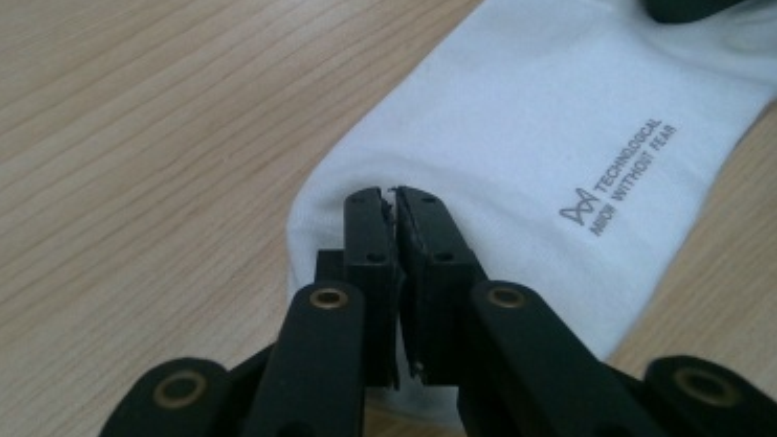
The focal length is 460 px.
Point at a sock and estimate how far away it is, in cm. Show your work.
Location: (568, 120)
Edge pixels: (422, 64), (686, 234)
Size in pixels = √((686 − 422)² + (234 − 64)²) = 314 px
True size ≈ 8.9 cm
Distance from the camera = focal length × true size / size in pixels = 460 × 8.9 / 314 = 13.0 cm
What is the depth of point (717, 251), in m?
0.117
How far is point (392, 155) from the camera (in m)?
0.113
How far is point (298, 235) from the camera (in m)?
0.114
